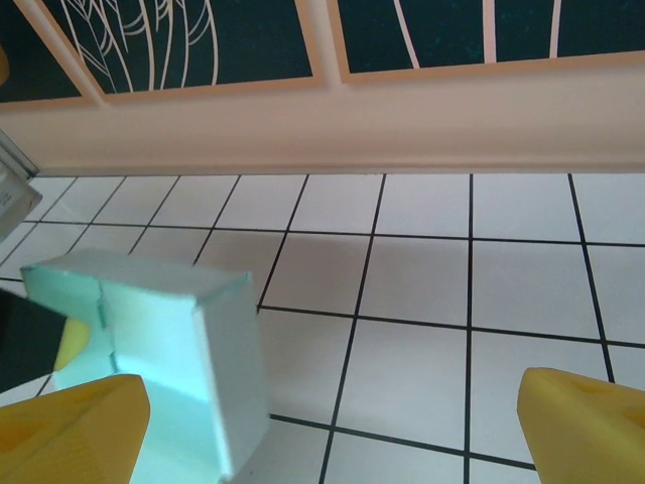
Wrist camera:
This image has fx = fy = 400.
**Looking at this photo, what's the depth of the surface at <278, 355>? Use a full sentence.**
The distance from the camera to the surface at <278, 355> is 363 mm.

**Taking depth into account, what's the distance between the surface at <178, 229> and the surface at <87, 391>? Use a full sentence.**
The distance of the surface at <178, 229> from the surface at <87, 391> is about 448 mm.

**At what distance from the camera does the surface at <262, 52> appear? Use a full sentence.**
From where the picture was taken, the surface at <262, 52> is about 443 mm away.

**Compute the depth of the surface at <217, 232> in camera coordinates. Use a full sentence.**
The range from the camera to the surface at <217, 232> is 485 mm.

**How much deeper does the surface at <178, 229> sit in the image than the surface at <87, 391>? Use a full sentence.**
The offset in depth of the surface at <178, 229> relative to the surface at <87, 391> is 424 mm.

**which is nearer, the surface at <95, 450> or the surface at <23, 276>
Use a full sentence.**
Depth-wise, of the surface at <95, 450> and the surface at <23, 276>, the nearer is the surface at <95, 450>.

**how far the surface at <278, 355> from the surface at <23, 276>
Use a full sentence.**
Going straight from the surface at <278, 355> to the surface at <23, 276> covers 204 mm.

